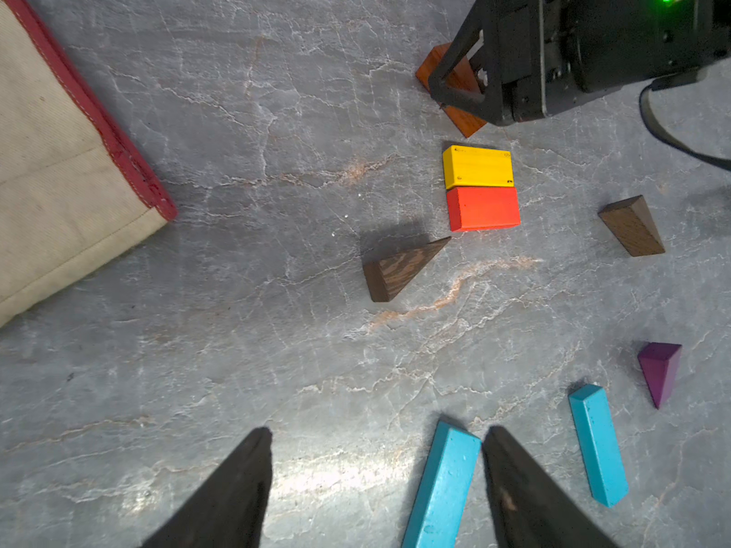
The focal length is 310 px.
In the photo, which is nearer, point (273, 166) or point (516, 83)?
point (516, 83)

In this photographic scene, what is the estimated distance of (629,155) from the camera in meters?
0.335

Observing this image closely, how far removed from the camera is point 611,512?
280mm

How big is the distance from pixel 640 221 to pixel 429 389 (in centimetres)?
25.5

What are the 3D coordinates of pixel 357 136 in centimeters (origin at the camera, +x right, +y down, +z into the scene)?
(-0.5, -9.4, 22.3)

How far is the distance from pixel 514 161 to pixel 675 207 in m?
0.251

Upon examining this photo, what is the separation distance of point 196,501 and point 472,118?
26.4cm

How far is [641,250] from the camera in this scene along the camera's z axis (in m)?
0.308

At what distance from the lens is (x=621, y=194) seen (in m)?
0.324

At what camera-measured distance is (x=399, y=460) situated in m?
0.214

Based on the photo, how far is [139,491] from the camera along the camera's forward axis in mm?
165

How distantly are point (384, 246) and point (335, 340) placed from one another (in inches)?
2.80

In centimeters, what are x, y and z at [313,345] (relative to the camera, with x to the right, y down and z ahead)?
(-3.3, 4.3, 20.1)

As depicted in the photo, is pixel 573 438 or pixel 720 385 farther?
pixel 720 385

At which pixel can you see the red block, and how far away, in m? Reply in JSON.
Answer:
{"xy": [482, 209], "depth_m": 0.239}

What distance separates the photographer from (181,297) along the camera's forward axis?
0.585ft

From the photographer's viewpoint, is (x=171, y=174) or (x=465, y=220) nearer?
(x=171, y=174)

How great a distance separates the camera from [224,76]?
7.71 inches

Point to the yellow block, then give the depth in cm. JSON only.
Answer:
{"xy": [478, 166], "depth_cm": 24.1}
